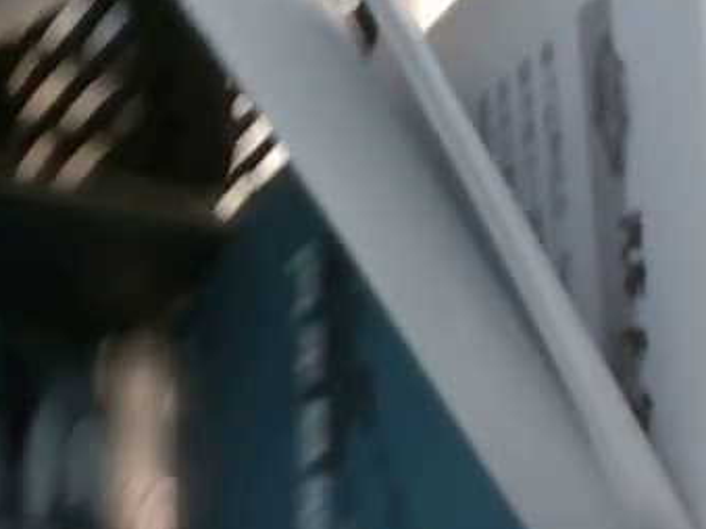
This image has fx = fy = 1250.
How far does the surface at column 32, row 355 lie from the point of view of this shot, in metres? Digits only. 0.363
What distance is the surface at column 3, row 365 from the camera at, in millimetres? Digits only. 353
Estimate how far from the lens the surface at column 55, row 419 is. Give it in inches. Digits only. 14.1
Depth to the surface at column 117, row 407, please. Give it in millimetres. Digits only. 379
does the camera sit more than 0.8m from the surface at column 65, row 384 Nope
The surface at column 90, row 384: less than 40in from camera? Yep
